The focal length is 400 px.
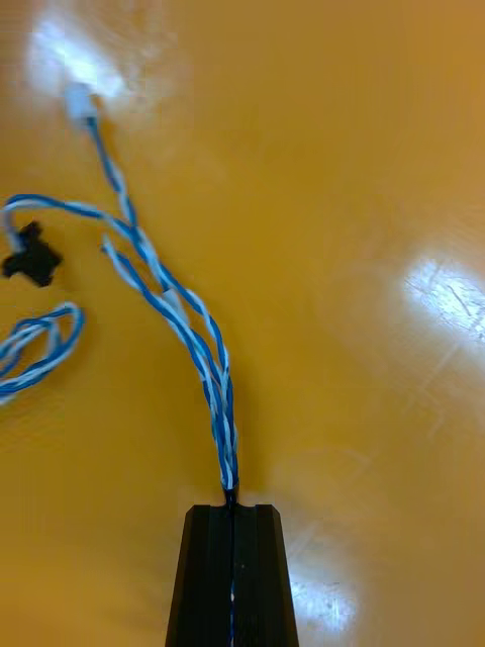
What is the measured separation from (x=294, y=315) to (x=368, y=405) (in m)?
0.033

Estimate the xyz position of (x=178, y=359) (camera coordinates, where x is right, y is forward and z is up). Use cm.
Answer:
(-1.5, 10.5, -1.0)

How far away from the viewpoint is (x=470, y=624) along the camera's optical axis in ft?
0.427

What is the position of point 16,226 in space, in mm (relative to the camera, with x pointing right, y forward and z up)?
(-53, 97, 24)

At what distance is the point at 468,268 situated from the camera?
0.101 metres

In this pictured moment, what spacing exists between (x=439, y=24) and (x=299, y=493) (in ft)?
0.403

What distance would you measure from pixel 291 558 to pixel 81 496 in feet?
0.218

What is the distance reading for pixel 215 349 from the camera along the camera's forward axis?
105 mm

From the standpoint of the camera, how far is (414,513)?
11.9 cm

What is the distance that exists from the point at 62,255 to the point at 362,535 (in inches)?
4.64

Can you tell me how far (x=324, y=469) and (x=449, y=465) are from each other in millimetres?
36

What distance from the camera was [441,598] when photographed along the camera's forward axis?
127mm

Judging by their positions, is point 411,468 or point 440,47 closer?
point 440,47

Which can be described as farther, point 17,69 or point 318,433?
point 318,433

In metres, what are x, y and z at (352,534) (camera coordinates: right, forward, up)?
(0.036, 0.121, -0.064)

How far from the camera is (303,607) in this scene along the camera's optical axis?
0.416ft

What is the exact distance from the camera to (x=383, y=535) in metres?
0.121

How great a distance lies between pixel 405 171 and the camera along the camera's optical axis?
0.312 ft

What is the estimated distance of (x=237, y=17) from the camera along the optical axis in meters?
0.087

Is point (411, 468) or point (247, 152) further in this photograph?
point (411, 468)

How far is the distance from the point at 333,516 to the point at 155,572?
0.190 feet
